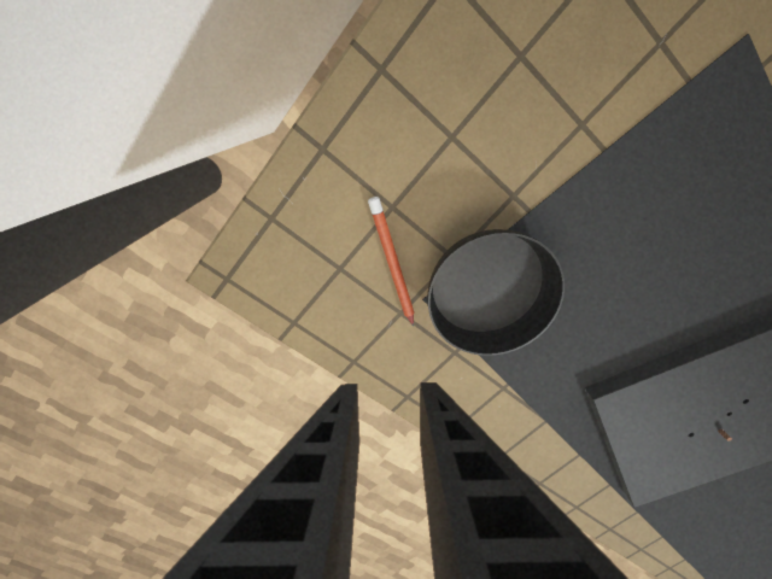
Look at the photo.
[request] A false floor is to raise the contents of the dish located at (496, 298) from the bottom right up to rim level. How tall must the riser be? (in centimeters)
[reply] 2.3
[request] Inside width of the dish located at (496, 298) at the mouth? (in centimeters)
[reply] 9.1
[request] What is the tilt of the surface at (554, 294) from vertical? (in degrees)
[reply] 9
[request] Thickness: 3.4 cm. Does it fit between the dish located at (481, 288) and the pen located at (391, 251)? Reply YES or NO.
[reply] NO
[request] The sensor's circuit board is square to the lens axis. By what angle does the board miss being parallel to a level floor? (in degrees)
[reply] 26
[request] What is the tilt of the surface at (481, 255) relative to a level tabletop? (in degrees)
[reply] 0
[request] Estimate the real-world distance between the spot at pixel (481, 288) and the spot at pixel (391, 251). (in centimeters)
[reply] 7.3
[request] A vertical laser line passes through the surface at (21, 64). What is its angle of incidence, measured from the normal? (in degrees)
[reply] 90
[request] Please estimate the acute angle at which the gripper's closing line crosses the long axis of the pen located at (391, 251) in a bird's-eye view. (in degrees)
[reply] 74
